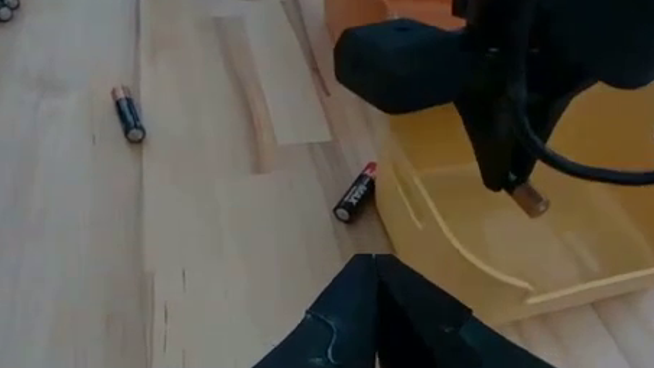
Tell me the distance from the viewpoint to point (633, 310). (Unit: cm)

28 cm

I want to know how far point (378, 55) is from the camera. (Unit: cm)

20 cm

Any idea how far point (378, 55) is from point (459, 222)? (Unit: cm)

15 cm

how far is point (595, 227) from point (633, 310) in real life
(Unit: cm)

6 cm

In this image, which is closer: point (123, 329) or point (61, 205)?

point (123, 329)

